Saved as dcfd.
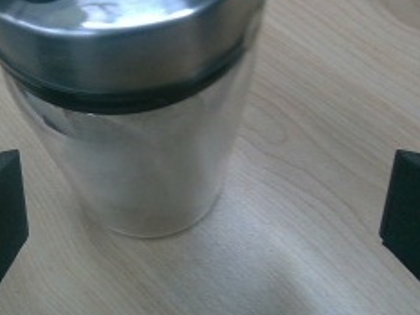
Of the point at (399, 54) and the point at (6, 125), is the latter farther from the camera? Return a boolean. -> False
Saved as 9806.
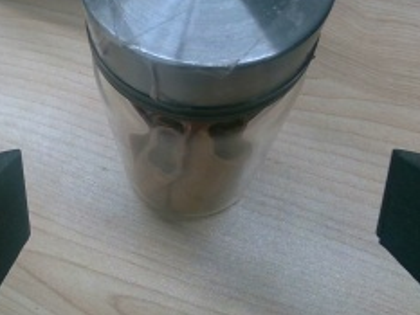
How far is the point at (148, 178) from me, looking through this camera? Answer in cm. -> 13.0
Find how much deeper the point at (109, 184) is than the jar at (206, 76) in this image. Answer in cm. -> 9.7
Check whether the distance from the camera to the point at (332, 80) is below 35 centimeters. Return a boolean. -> True
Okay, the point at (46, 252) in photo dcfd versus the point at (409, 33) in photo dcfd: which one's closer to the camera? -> point at (46, 252) in photo dcfd
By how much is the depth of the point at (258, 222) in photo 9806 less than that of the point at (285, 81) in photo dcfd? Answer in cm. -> 4.2
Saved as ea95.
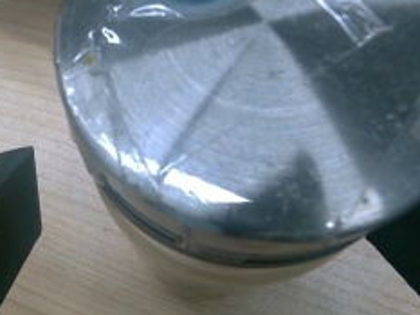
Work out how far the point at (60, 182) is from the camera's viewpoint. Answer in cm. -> 14.8
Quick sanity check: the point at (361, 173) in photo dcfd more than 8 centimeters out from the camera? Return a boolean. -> True
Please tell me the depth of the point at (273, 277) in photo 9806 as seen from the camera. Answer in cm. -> 15.9
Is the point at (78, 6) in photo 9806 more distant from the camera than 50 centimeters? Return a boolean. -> False
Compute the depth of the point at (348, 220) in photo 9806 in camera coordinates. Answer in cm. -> 17.0
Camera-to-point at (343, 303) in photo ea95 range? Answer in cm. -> 14.0
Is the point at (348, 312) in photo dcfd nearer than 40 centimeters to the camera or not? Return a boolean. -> True
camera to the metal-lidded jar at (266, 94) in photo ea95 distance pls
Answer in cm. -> 4.6
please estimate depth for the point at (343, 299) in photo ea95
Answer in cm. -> 14.1
